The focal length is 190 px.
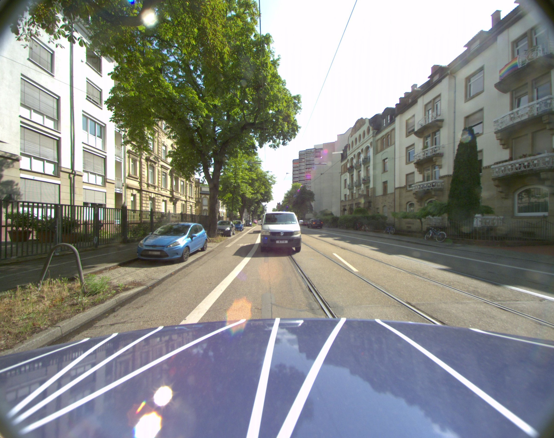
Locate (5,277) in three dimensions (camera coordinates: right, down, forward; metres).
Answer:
(-7.24, 1.48, 5.16)

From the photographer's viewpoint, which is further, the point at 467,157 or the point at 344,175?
the point at 344,175

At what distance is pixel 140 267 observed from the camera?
23.2ft

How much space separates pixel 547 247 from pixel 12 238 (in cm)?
2357

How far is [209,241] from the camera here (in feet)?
41.1

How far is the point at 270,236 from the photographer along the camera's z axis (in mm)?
8416

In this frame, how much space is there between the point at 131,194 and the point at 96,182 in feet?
13.6

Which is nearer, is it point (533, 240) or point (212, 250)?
point (212, 250)

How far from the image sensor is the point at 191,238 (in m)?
8.06

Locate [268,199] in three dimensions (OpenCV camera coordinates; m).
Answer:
(-2.83, -6.65, 58.55)

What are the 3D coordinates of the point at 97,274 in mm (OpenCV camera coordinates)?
(-5297, 1572, 5713)

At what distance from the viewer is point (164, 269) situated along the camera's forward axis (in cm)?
683

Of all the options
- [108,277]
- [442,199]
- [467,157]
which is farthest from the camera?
[442,199]

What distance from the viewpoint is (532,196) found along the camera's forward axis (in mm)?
13475

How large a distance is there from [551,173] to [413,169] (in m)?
12.8

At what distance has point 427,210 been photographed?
1510 cm

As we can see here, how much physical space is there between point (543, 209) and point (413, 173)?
12.4 m

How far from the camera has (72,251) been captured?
811 centimetres

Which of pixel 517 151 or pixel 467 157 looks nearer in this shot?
pixel 467 157

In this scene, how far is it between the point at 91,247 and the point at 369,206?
109 ft

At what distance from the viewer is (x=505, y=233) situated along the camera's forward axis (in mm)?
14401

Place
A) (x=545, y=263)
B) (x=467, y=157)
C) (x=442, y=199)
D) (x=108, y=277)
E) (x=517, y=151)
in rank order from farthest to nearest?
1. (x=442, y=199)
2. (x=517, y=151)
3. (x=467, y=157)
4. (x=545, y=263)
5. (x=108, y=277)

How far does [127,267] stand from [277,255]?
18.6 feet
